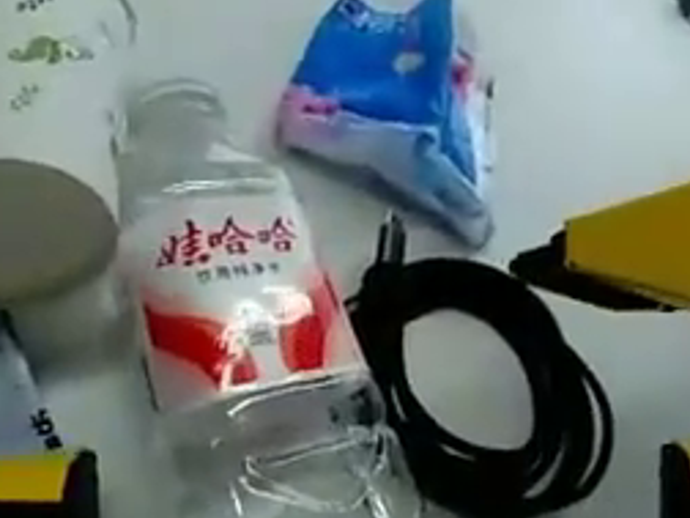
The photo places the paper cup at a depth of 106 mm.
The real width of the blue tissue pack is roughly 107 mm.
